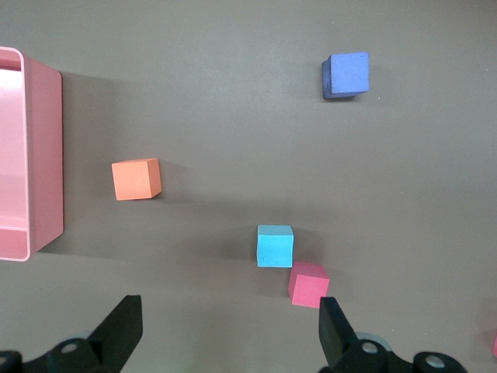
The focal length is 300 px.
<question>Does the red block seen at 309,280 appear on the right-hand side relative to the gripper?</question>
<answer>Yes</answer>
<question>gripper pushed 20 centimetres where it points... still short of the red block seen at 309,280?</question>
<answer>Yes</answer>
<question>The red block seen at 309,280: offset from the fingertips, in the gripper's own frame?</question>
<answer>11.2 centimetres to the right, 12.7 centimetres down and 35.3 centimetres forward</answer>
